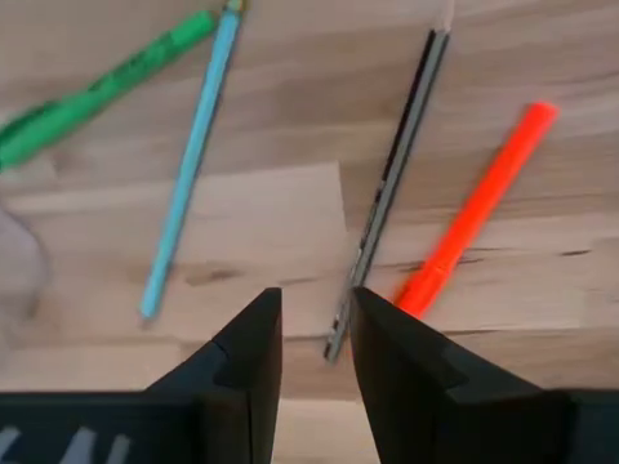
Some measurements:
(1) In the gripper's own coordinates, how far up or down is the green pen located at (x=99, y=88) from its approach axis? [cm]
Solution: 5.1 up
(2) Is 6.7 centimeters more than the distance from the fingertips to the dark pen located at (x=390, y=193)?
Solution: No.
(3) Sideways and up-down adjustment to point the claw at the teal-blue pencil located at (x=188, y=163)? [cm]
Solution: 5.4 to the left and 1.8 up
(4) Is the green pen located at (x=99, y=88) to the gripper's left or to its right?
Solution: left
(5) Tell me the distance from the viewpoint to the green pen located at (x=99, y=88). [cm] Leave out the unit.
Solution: 19.0
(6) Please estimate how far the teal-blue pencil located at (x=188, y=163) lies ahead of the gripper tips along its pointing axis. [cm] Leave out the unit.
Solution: 9.8
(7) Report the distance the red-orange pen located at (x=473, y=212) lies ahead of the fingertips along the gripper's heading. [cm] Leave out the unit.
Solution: 7.5
